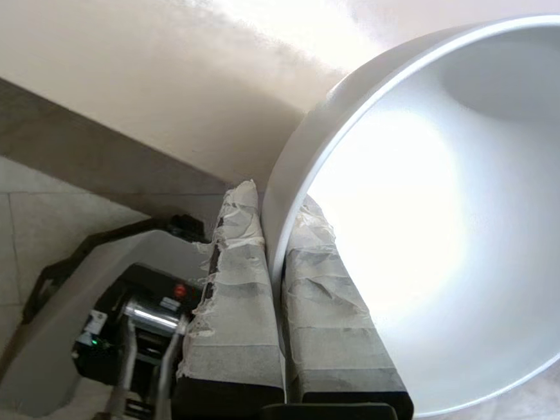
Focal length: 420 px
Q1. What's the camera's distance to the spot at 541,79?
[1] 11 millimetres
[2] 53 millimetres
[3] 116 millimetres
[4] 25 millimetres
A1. 3

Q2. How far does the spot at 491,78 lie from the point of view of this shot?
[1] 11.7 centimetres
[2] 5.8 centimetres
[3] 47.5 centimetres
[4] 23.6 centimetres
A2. 1

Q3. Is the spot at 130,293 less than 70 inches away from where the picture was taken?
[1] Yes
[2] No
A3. 1

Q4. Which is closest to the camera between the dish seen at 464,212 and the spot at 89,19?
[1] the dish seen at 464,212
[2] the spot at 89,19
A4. 1

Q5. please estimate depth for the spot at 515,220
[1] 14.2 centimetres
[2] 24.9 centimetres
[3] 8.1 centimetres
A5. 1

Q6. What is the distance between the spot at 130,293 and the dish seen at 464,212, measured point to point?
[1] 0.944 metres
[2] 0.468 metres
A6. 1

